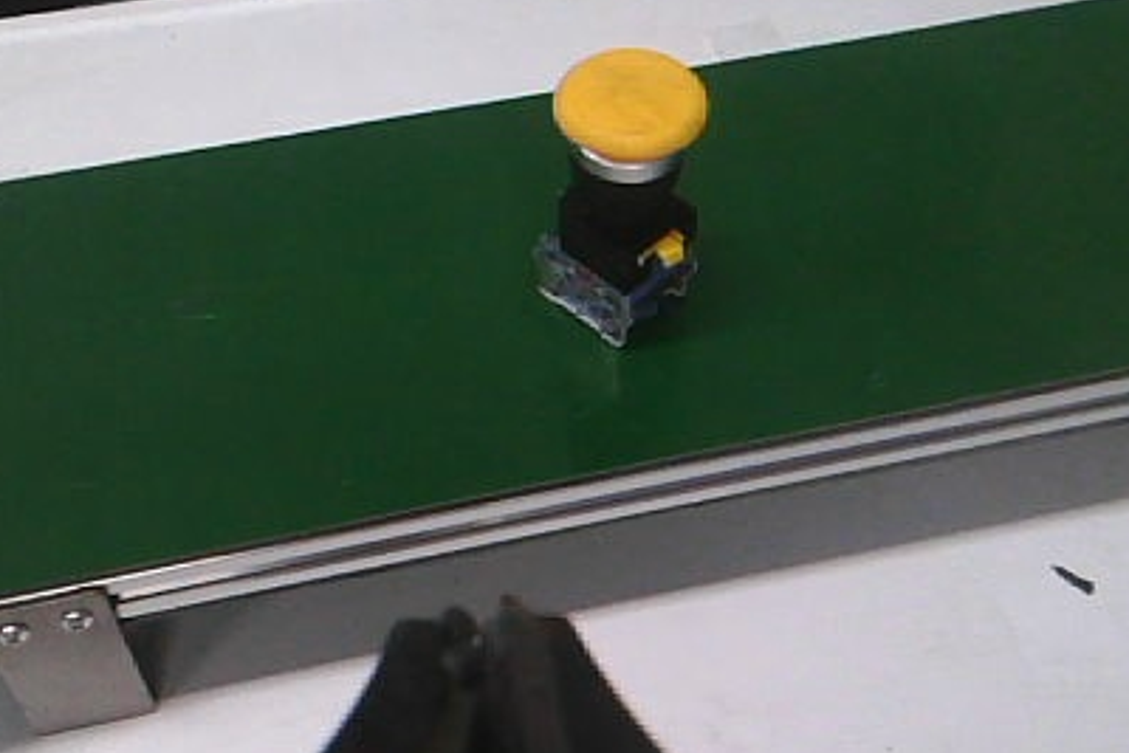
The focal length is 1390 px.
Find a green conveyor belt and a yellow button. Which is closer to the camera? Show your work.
Green conveyor belt: at (21, 384), depth: about 38.5 cm
Yellow button: at (630, 102), depth: about 34.2 cm
Compare the depths: 34.2 < 38.5
Closer: yellow button
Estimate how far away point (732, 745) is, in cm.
39.4
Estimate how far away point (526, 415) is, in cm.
37.5
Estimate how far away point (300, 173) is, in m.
0.435
